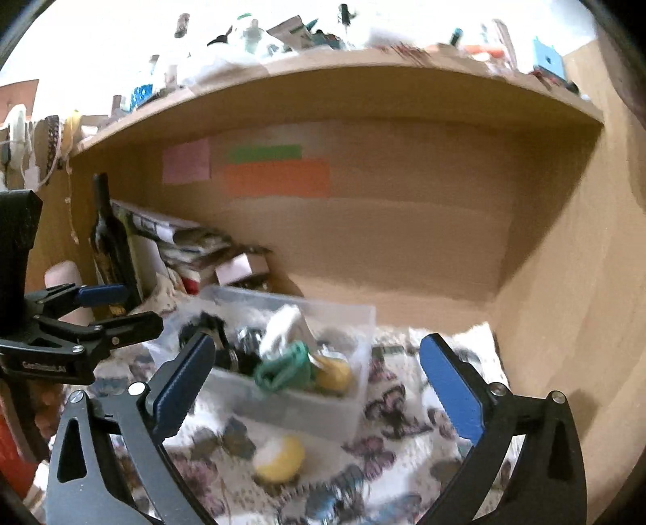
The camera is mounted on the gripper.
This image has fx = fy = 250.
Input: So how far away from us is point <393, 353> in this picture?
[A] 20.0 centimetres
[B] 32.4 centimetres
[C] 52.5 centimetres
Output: B
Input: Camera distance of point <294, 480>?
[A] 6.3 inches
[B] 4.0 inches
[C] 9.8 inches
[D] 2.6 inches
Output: A
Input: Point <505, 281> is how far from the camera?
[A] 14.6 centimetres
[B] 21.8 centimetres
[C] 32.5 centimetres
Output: C
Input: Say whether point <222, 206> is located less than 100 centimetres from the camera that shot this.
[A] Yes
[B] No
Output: A
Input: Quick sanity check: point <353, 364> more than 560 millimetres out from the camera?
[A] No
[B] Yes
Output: A
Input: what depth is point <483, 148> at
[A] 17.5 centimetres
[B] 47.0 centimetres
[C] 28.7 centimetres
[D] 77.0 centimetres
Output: C
